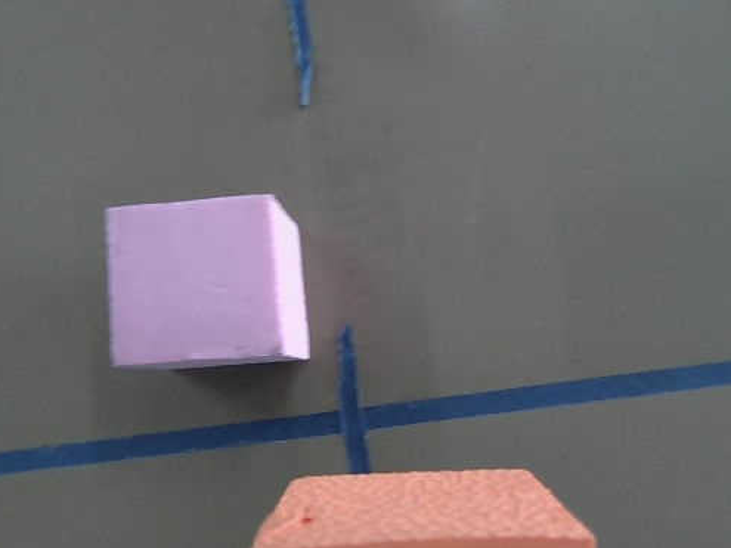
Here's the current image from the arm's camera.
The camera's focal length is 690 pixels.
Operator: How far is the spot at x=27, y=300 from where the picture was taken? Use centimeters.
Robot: The depth of the spot at x=27, y=300 is 31.4 cm.
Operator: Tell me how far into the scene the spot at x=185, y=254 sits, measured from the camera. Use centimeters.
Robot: From the look of it, the spot at x=185, y=254 is 25.2 cm from the camera.
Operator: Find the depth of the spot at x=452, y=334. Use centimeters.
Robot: The distance from the camera to the spot at x=452, y=334 comes out to 30.2 cm.
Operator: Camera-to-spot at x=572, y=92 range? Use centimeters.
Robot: The distance between the lens and the spot at x=572, y=92 is 31.6 cm.
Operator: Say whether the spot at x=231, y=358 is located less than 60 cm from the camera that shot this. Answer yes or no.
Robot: Yes
